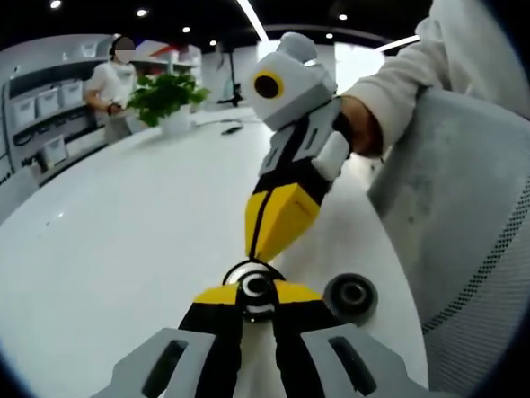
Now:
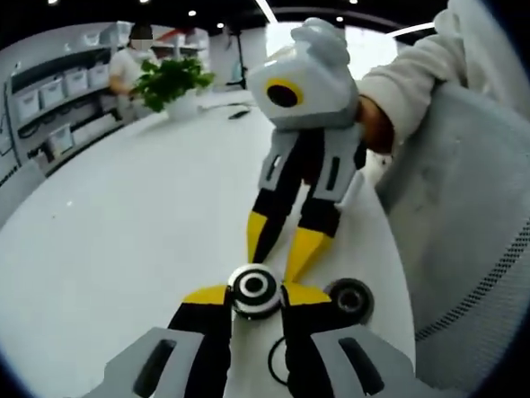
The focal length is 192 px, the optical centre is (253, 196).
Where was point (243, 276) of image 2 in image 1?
[246, 276]
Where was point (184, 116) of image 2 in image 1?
[178, 131]
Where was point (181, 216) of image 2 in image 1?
[178, 224]
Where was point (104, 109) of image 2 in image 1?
[98, 122]
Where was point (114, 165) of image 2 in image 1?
[109, 177]
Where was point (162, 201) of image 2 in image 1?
[158, 210]
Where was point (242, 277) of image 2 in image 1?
[244, 277]
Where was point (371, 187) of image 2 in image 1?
[363, 193]
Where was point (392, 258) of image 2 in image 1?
[388, 255]
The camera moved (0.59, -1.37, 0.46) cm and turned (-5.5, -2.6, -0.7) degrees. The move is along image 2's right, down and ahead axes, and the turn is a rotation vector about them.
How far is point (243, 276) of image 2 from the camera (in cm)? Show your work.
Same point in image 1: (246, 276)
Lens distortion: small
With the camera's turn undone = (246, 276) rotated by (5.5, 2.6, 0.7) degrees = (254, 255)
Shift in y = 255 - 276 = -21 px
Pixels from centre = 255 - 196 = 59 px
Depth = (focal length * move down - pixels from centre * move ahead) / shift = (192 * (-1.37) - 59 * 0.46) / (-21) = (-263.04 - 27.14) / (-21) = -290.18 / (-21) = 13.8 cm
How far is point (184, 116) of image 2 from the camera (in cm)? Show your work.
Same point in image 1: (178, 131)
Lens distortion: too large to triangulate
Depth ≈ 71.1 cm
